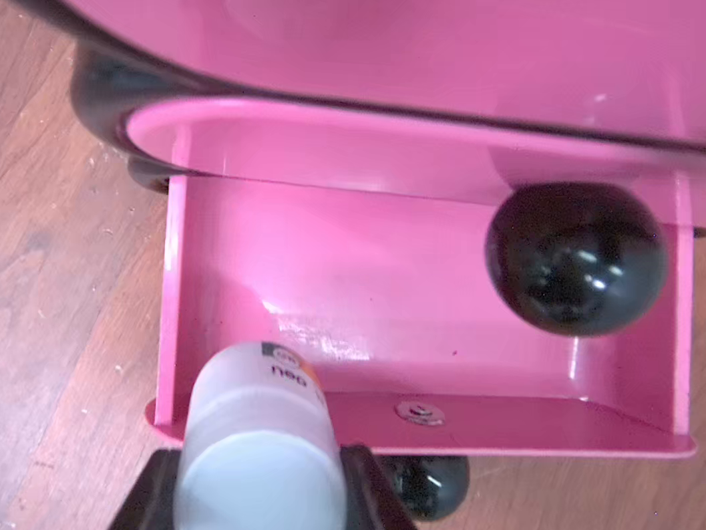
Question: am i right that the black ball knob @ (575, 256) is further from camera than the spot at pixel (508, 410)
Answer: no

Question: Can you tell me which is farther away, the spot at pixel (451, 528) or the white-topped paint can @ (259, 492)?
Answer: spot at pixel (451, 528)

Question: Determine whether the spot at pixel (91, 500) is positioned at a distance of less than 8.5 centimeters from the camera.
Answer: no

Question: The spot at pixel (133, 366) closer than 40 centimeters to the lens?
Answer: yes

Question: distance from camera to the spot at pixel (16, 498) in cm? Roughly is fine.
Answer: 15

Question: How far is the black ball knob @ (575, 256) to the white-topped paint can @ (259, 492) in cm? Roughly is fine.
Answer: 7

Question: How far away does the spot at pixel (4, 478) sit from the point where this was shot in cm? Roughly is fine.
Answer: 15

